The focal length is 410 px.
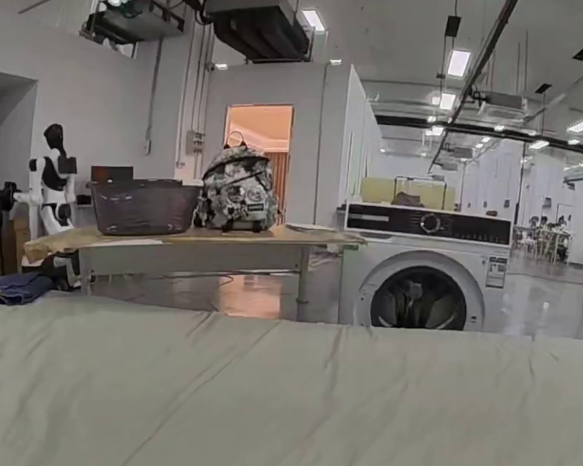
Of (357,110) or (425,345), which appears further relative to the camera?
(357,110)

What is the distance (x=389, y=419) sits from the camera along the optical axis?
0.472 metres

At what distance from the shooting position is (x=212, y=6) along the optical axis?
5.183 meters

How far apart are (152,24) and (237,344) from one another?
6.230 meters

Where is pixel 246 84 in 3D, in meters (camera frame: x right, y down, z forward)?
(-0.804, -2.471, 6.699)

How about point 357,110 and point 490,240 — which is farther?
point 357,110

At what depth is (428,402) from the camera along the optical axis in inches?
20.23

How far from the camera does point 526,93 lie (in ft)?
22.749

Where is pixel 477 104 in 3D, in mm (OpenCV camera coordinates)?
(3313, -2562, 7040)

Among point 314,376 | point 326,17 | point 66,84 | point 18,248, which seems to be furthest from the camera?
point 326,17

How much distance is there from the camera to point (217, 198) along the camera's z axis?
1.362 metres

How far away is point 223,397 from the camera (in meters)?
0.536

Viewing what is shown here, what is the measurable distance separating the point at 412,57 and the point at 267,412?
8117 mm

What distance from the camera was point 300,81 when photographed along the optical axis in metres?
6.442

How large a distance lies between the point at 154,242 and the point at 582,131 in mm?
8028

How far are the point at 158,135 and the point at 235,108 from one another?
1.427m

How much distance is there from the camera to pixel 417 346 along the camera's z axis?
2.470ft

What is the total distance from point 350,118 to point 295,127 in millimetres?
899

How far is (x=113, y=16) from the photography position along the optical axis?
16.970 feet

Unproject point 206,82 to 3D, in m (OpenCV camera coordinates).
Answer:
(-1.488, -2.552, 6.737)

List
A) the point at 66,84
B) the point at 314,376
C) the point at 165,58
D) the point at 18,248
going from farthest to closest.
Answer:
the point at 165,58 → the point at 66,84 → the point at 18,248 → the point at 314,376

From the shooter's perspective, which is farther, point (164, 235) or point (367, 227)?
point (367, 227)

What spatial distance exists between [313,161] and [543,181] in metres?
4.070
